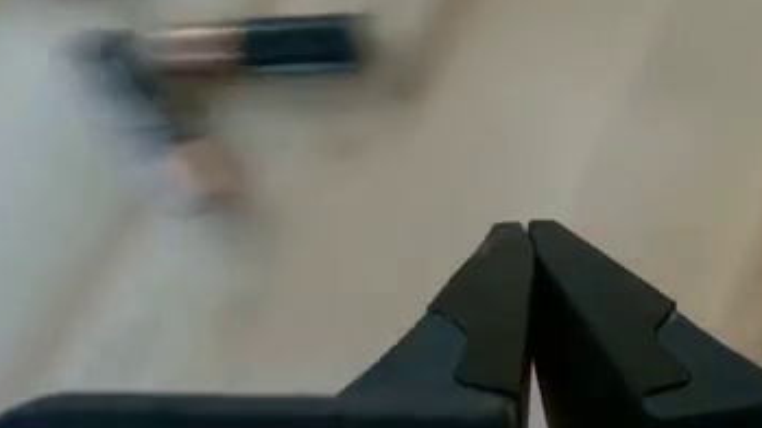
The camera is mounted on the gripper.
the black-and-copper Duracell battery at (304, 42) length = 5.6 cm
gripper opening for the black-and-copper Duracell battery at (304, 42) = 1.4 cm
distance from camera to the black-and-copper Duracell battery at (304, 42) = 17.3 cm
